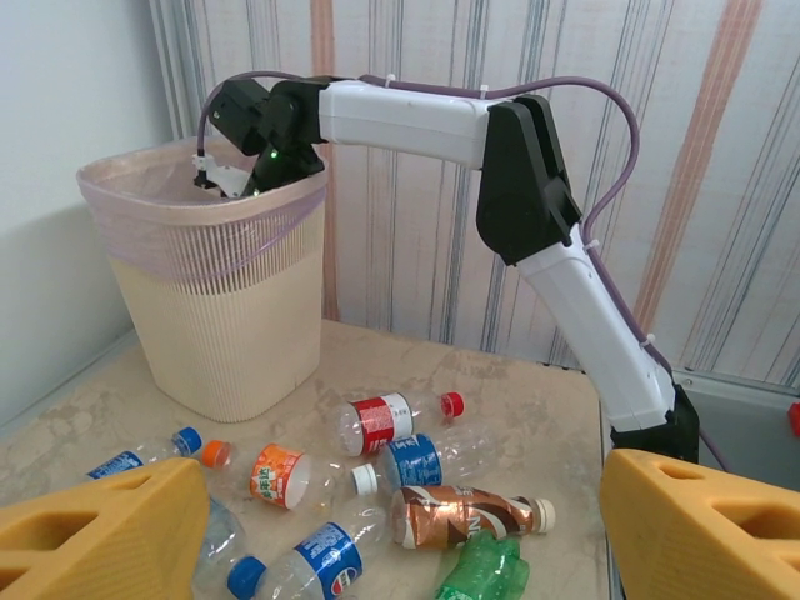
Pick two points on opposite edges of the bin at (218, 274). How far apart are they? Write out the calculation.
Physical size ≈ 25.5 cm
Opposite edges: (128, 307), (322, 232)
Size in the image = √((322 − 128)² + (307 − 232)²) = 208 px
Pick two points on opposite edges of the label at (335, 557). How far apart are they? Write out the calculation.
Physical size ≈ 4.1 cm
Opposite edges: (314, 570), (356, 546)
Size in the image = √((356 − 314)² + (570 − 546)²) = 48 px
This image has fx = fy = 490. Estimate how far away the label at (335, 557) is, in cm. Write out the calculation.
Depth = focal length × physical size ÷ size in the image = 490 × 4.1 ÷ 48 = 41.9 cm
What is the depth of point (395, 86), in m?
0.466
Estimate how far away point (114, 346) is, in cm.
82.0
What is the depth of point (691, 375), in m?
0.742
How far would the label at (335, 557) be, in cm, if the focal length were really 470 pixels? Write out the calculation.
Depth = focal length × physical size ÷ size in the image = 470 × 4.1 ÷ 48 = 40.1 cm
